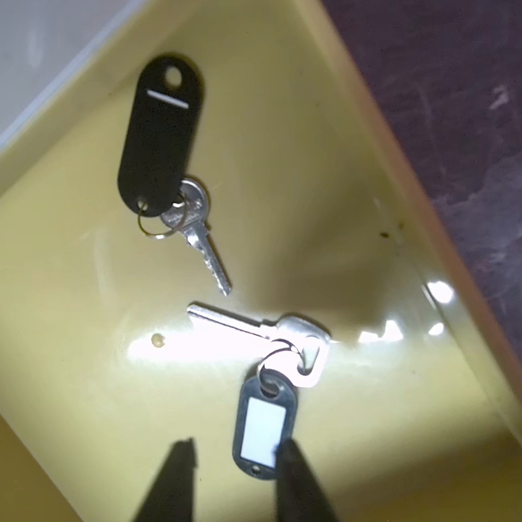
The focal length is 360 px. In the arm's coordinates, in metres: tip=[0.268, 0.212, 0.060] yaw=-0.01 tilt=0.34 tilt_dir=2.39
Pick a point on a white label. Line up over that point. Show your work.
White label: at (265, 416)
Spot straight below the gripper: (263, 365)
Offset right in the image ≈ 0.002 m
Offset up in the image ≈ -0.022 m
Image right, in the arm's axes = (cos(yaw), sin(yaw)) = (cos(-0.01), sin(-0.01)) = (1.000, -0.010)
Image up, in the arm's axes = (-sin(yaw), cos(yaw)) = (0.010, 1.000)
Move = offset right · image right + offset up · image up = 0.002 · (1.000, -0.010) + (-0.022) · (0.010, 1.000) = (0.002, -0.022) m
Goal = tip + move = (0.268, 0.212) + (0.002, -0.022) = (0.270, 0.190) m
Length of the move = √(0.002² + (-0.022)²) = 0.022 m
Lined up before moving (within 0.02 m)? 0.022 ≥ 0.02, so no
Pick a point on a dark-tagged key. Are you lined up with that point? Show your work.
Dark-tagged key: at (170, 93)
Spot straight below the gripper: (263, 365)
Offset right in the image ≈ -0.031 m
Offset up in the image ≈ 0.092 m
Image right, in the arm's axes = (cos(yaw), sin(yaw)) = (cos(-0.01), sin(-0.01)) = (1.000, -0.010)
Image up, in the arm's axes = (-sin(yaw), cos(yaw)) = (0.010, 1.000)
Move = offset right · image right + offset up · image up = -0.031 · (1.000, -0.010) + 0.092 · (0.010, 1.000) = (-0.030, 0.092) m
Goal = tip + move = (0.268, 0.212) + (-0.030, 0.092) = (0.238, 0.304) m
Length of the move = √((-0.030)² + 0.092²) = 0.097 m
Lined up (within 0.02 m)? 0.097 ≥ 0.02, so no
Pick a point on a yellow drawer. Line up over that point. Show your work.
Yellow drawer: at (24, 379)
Spot straight below the gripper: (263, 365)
Offset right in the image ≈ -0.110 m
Offset up in the image ≈ -0.019 m
Image right, in the arm's axes = (cos(yaw), sin(yaw)) = (cos(-0.01), sin(-0.01)) = (1.000, -0.010)
Image up, in the arm's axes = (-sin(yaw), cos(yaw)) = (0.010, 1.000)
Move = offset right · image right + offset up · image up = -0.110 · (1.000, -0.010) + (-0.019) · (0.010, 1.000) = (-0.110, -0.018) m
Goal = tip + move = (0.268, 0.212) + (-0.110, -0.018) = (0.158, 0.194) m
Length of the move = √((-0.110)² + (-0.018)²) = 0.111 m
Lined up before moving (within 0.02 m)? 0.111 ≥ 0.02, so no
